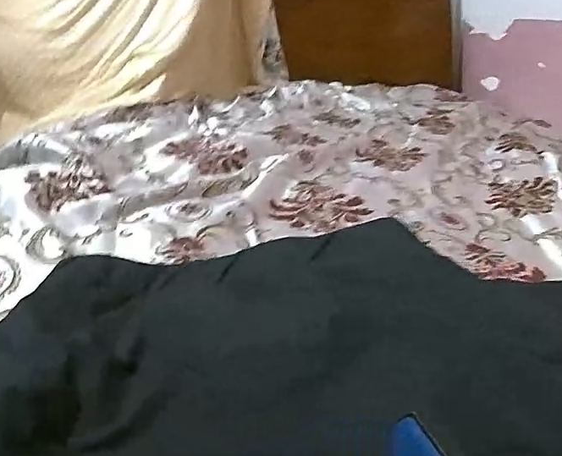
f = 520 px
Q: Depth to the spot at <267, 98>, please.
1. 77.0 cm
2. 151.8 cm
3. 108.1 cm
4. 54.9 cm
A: 2
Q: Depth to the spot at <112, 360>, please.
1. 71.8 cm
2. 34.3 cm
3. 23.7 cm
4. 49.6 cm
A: 3
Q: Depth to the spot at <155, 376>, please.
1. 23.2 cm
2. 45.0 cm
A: 1
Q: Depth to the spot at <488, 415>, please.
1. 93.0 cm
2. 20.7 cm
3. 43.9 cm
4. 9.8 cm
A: 2
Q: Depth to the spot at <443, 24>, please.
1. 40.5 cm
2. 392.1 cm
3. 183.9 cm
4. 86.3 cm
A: 3
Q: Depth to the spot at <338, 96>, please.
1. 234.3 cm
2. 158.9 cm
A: 2
